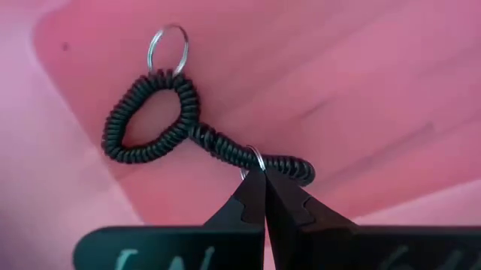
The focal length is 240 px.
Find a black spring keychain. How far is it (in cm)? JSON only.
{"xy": [153, 119], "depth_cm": 12.6}
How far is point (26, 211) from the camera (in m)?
0.14
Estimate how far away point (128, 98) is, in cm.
11.7
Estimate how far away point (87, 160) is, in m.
0.13
